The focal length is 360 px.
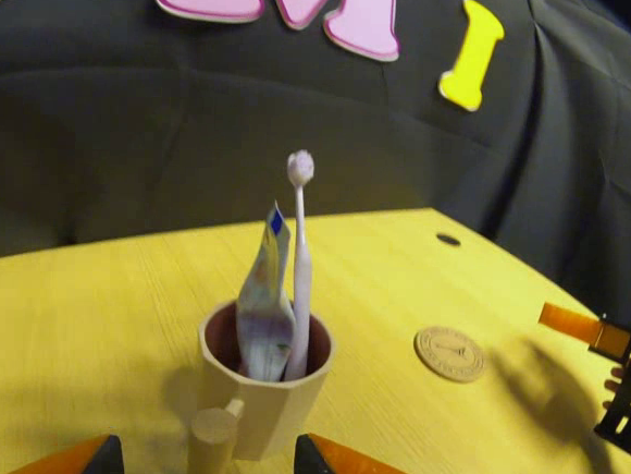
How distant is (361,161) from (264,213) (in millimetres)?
181

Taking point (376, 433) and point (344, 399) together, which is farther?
point (344, 399)

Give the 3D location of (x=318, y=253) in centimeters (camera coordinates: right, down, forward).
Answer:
(0.4, 2.5, 48.1)

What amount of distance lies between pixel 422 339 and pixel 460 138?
50.2cm

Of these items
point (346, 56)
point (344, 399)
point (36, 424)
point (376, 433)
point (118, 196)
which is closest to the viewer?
point (36, 424)

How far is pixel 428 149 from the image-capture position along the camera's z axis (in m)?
0.616

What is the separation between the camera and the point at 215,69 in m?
0.327

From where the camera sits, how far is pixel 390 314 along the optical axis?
0.382m

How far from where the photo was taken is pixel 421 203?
721 millimetres

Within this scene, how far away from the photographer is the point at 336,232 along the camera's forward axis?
559mm

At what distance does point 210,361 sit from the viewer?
15.0 centimetres

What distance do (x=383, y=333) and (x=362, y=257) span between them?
17.2 cm

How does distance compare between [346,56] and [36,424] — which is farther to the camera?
[346,56]

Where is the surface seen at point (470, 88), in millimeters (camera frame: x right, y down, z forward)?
(330, -335, 586)

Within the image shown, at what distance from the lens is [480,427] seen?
24.8 cm

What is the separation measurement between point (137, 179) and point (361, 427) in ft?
1.207

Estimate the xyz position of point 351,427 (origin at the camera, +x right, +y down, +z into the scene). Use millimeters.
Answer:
(37, 158, 228)

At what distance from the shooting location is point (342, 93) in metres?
0.438

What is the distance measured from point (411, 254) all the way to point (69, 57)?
21.24 inches

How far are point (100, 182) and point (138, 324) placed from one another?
19.2 cm

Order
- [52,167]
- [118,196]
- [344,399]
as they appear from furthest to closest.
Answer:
1. [118,196]
2. [52,167]
3. [344,399]

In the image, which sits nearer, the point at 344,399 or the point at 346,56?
the point at 344,399

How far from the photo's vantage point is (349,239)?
0.549 m
